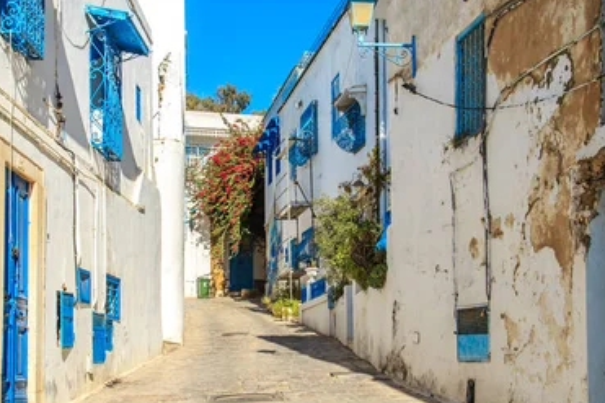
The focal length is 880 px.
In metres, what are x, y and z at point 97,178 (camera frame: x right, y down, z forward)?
(-2.98, -0.33, 12.53)

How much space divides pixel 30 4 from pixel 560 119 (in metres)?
5.16

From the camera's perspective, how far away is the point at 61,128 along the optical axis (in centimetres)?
1048

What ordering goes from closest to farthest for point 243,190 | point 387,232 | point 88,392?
1. point 88,392
2. point 387,232
3. point 243,190

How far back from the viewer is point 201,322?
2536cm

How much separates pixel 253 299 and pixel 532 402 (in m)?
26.5

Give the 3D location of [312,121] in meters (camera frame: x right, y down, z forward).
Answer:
(0.24, -2.07, 23.02)

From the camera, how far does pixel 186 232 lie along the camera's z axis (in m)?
33.9

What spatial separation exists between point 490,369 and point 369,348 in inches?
237

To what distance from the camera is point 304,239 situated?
24440 millimetres

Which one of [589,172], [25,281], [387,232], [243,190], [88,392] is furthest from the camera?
[243,190]

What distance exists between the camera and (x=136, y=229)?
1593 centimetres

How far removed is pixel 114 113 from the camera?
43.3 ft

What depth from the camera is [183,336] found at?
2132cm

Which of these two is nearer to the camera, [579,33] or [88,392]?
[579,33]

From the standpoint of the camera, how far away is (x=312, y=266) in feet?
76.6

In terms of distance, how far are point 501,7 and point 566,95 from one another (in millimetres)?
1812

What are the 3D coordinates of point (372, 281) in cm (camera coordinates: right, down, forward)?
(113, 130, 1434)

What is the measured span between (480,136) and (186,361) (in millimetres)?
8664

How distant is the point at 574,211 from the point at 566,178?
0.33m

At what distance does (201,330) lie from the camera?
913 inches

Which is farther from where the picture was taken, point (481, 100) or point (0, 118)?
point (481, 100)

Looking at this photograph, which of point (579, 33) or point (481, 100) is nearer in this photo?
point (579, 33)
